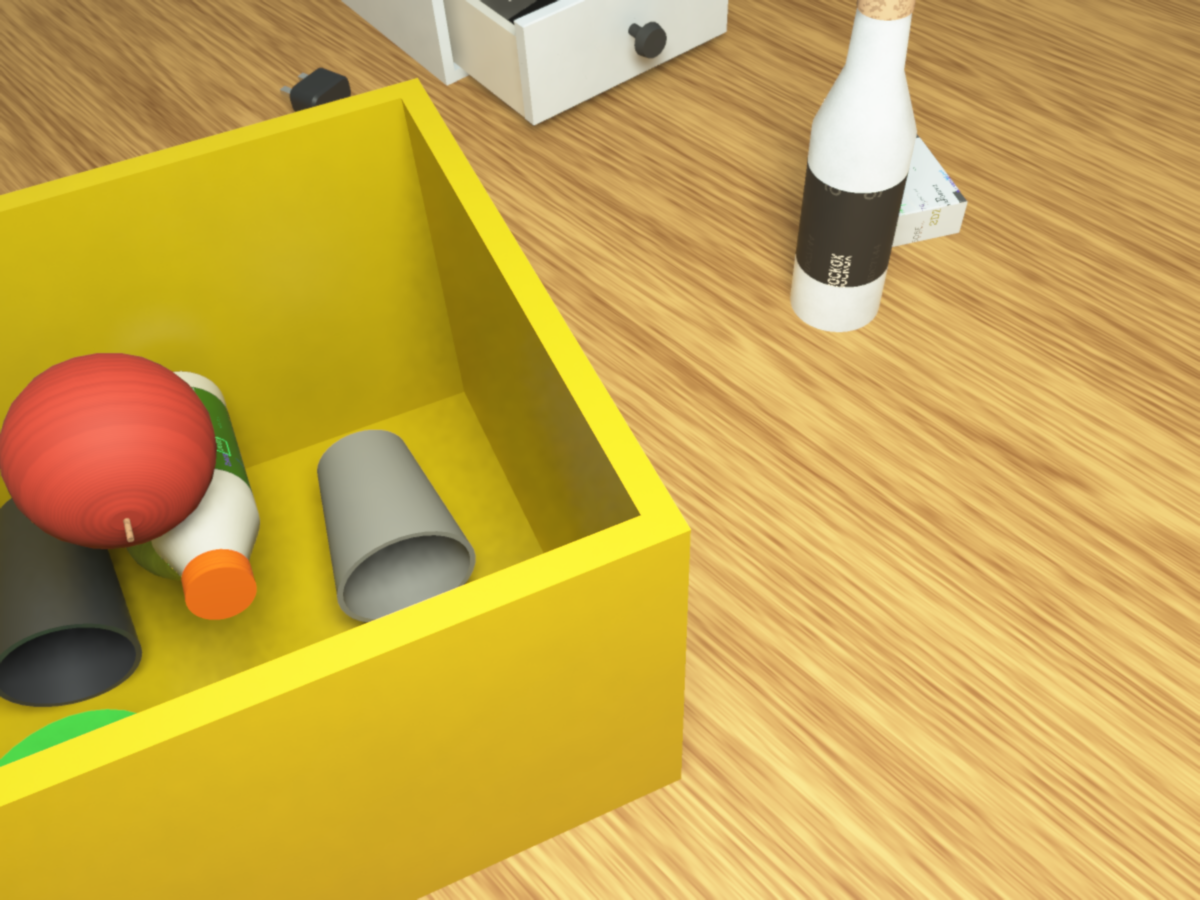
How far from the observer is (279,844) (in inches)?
16.06

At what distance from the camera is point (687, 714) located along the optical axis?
1.834 feet

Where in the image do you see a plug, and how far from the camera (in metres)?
(317, 89), 0.882 metres

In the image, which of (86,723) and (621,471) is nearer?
(621,471)

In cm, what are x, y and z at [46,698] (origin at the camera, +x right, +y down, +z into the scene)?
(-28.8, 12.9, 56.5)

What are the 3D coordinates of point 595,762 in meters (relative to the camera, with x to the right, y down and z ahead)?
(-0.002, 0.137, 0.477)

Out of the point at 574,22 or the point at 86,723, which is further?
the point at 574,22

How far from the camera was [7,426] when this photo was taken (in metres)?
0.432

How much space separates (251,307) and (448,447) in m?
0.149

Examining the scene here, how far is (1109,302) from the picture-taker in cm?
72.8

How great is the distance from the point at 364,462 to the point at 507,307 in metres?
0.162

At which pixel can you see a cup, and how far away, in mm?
(55, 601), 536 mm

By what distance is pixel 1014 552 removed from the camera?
2.003 ft

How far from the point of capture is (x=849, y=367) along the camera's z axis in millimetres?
702

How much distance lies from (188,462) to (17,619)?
0.162m

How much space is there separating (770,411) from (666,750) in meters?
0.255

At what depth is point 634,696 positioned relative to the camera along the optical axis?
444 millimetres

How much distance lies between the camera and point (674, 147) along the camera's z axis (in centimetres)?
85.4

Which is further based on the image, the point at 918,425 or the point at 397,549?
the point at 918,425
